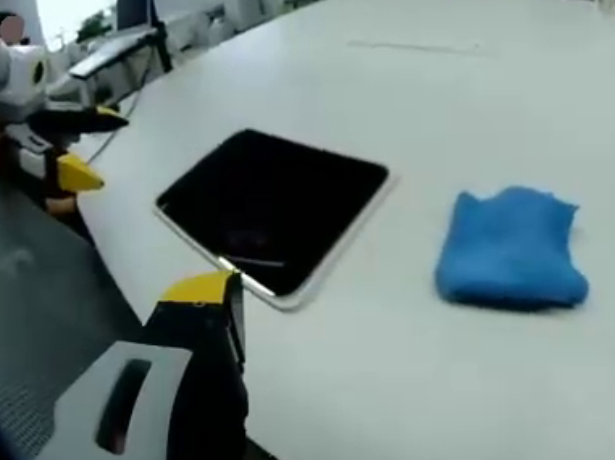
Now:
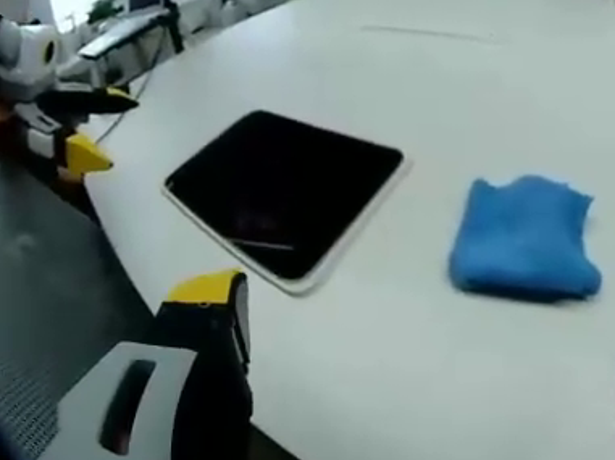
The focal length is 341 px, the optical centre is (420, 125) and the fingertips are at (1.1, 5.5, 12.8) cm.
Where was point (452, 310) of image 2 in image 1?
[440, 322]
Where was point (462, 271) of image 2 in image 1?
[449, 284]
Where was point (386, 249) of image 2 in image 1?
[374, 263]
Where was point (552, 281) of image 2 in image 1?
[539, 291]
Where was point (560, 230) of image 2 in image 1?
[546, 239]
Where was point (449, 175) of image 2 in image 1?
[435, 187]
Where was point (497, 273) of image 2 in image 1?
[484, 284]
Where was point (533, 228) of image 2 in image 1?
[518, 238]
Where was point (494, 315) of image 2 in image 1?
[483, 325]
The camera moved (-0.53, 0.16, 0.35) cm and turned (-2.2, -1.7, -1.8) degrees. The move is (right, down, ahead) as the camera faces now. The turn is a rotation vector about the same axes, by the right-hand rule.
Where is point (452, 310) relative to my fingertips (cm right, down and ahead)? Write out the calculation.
Match in image 1: (440, 322)
Lens distortion: too large to triangulate
Depth ≈ 18.7 cm
Right of the camera ≈ 2.0 cm
Down from the camera ≈ 11.4 cm
From the fingertips = (right, down, depth) - fingertips = (2.0, 11.4, 18.7) - (1.1, 5.5, 12.8) = (0.9, 5.9, 5.9) cm
Between the fingers? no
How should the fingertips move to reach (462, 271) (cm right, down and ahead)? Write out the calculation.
Match in image 1: (449, 284)
Lens distortion: too large to triangulate
Depth ≈ 19.6 cm
Right of the camera ≈ 2.6 cm
Down from the camera ≈ 9.0 cm
From the fingertips = (right, down, depth) - fingertips = (2.6, 9.0, 19.6) - (1.1, 5.5, 12.8) = (1.5, 3.5, 6.8) cm
Between the fingers? no
